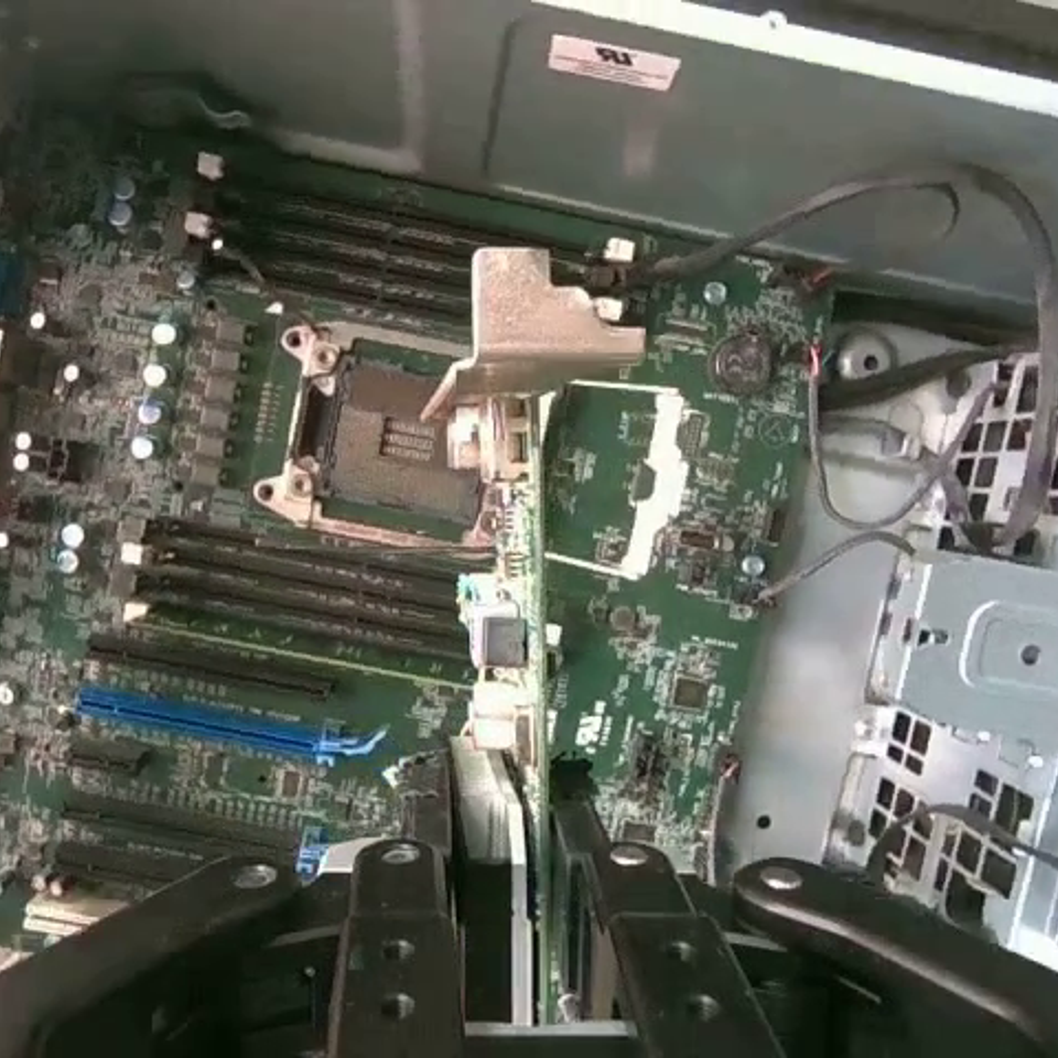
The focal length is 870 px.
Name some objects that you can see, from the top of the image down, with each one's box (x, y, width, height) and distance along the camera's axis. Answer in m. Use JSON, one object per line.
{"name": "black cable", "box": [820, 348, 196, 64], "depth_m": 0.332}
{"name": "black cable", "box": [807, 357, 187, 174], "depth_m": 0.307}

